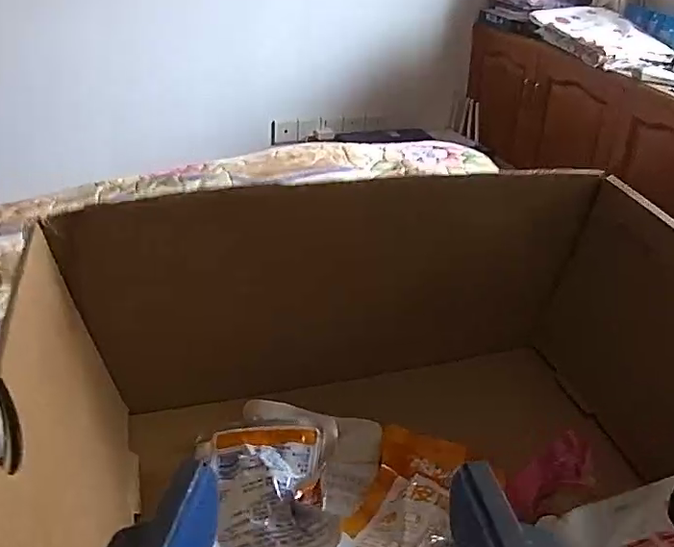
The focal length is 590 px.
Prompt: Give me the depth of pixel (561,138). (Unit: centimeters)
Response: 175.5 centimeters

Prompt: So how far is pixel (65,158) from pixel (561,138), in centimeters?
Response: 158.9 centimeters

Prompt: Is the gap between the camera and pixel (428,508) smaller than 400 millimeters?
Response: Yes

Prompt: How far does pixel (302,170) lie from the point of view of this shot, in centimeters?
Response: 119.4 centimeters

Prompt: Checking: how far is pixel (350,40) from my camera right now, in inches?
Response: 75.9 inches

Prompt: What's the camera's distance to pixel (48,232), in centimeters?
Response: 23.8 centimeters

